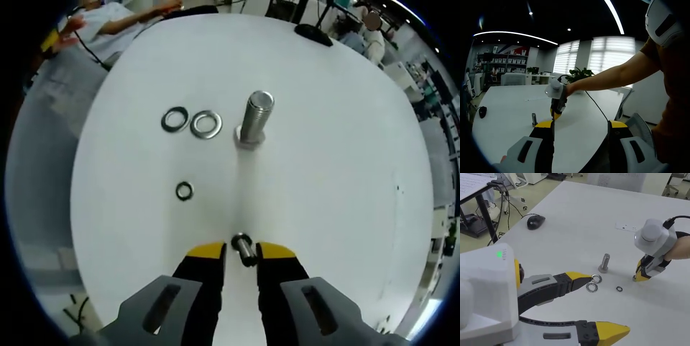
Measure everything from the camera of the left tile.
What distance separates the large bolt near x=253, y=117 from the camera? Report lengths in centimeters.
10.8 cm.
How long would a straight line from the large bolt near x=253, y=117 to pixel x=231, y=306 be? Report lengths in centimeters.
19.2 cm.
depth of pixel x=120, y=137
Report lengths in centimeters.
15.1 cm.
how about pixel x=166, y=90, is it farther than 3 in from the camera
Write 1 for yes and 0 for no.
1
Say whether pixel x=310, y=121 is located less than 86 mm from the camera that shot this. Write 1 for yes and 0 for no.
0
